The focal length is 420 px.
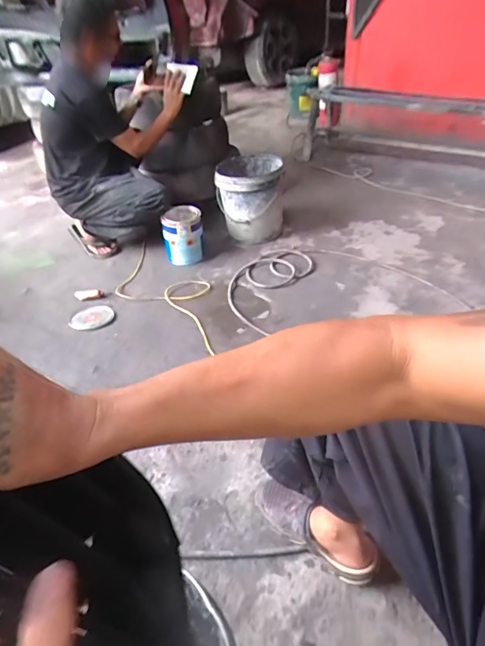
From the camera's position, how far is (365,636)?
695mm

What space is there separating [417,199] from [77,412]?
2.101 m

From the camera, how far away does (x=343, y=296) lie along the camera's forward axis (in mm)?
1487

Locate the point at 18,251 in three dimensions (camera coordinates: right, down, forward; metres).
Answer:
(-1.119, -0.356, 2.080)

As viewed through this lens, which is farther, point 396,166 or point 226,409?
point 396,166

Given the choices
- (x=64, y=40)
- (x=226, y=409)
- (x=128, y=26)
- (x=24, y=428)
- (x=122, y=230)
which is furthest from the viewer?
(x=128, y=26)

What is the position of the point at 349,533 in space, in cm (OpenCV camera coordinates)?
(18.5, 36.5, 72.2)

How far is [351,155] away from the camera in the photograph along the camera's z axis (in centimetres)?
252.4

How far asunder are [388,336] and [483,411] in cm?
7.9

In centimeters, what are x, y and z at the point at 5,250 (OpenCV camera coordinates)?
(-118.5, -36.0, 208.6)

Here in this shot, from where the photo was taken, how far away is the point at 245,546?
0.822 m

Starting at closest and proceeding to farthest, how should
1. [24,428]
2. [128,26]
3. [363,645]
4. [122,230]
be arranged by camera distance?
[24,428], [363,645], [122,230], [128,26]

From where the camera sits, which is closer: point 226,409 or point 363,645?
point 226,409

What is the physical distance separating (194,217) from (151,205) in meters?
0.191

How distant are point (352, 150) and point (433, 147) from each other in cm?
47.9

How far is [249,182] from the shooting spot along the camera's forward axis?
163.3 cm

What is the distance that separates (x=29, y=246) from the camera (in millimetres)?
2088

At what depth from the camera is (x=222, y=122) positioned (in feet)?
7.157

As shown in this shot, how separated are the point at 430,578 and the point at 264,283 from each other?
1217 millimetres

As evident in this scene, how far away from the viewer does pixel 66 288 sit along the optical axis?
1707 mm

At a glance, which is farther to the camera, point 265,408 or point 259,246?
point 259,246

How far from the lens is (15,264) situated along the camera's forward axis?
6.579ft

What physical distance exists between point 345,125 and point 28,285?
1943 millimetres
